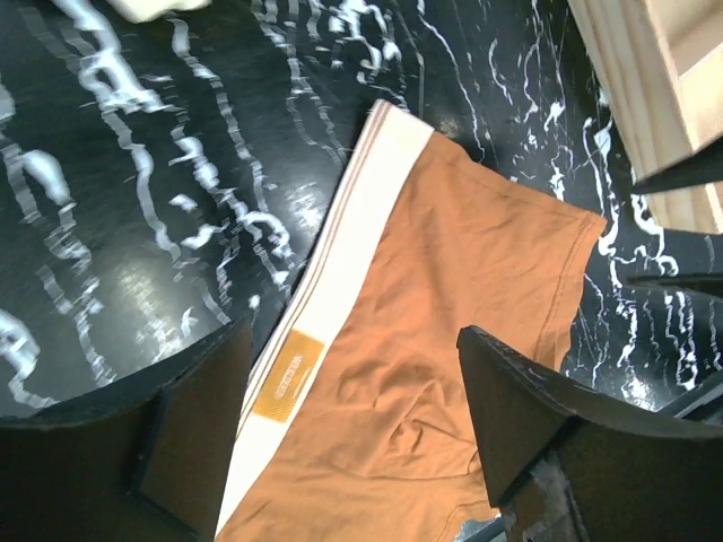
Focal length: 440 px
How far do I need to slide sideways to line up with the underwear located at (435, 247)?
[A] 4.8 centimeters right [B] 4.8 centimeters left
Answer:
A
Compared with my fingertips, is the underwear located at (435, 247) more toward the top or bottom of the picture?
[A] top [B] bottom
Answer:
A
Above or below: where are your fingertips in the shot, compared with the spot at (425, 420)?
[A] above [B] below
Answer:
A
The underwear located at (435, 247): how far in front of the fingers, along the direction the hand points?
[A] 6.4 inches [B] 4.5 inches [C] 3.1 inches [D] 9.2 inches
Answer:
B
